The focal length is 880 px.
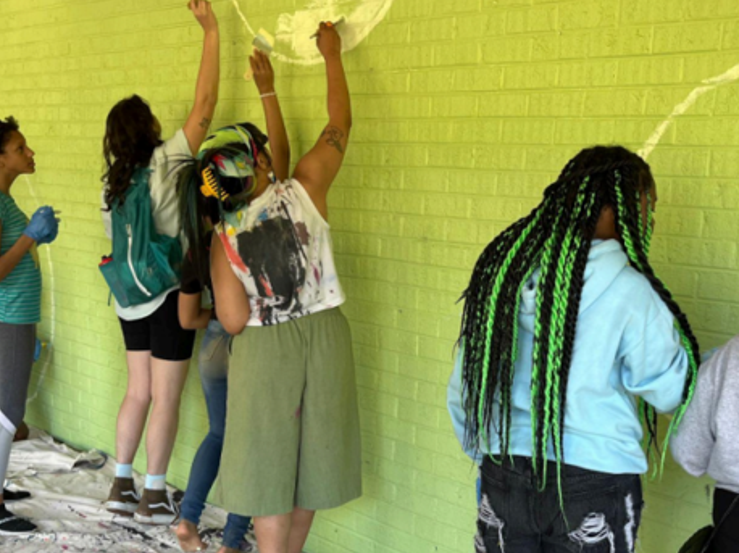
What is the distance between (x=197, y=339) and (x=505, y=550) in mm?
2393

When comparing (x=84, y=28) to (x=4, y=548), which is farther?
(x=84, y=28)

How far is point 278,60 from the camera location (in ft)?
11.8

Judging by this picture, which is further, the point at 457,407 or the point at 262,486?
the point at 262,486

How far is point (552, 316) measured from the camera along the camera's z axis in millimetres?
1888

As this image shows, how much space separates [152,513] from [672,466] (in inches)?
96.9

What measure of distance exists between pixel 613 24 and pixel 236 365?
5.13ft

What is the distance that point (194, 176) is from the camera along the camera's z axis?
2.92 meters

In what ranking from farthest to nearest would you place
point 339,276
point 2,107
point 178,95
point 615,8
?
point 2,107, point 178,95, point 339,276, point 615,8

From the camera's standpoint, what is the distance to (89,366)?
4.90 metres

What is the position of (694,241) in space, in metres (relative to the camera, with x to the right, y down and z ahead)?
(0.87, -0.09, 2.32)

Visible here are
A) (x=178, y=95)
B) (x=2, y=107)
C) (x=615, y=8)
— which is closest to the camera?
(x=615, y=8)

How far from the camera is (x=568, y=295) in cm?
188

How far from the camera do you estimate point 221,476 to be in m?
2.97

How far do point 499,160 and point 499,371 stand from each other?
3.28 feet

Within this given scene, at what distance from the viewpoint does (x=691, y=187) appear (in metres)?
2.31

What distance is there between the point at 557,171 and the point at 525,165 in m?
0.13

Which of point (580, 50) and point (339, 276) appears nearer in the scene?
point (580, 50)

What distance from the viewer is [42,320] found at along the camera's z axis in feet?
17.2

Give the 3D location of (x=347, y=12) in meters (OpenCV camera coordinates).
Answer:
(-0.07, -0.95, 3.28)

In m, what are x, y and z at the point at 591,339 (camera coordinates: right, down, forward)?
(0.48, 0.14, 1.89)

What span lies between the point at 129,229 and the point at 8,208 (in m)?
0.51

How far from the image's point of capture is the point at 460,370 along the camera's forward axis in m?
2.12
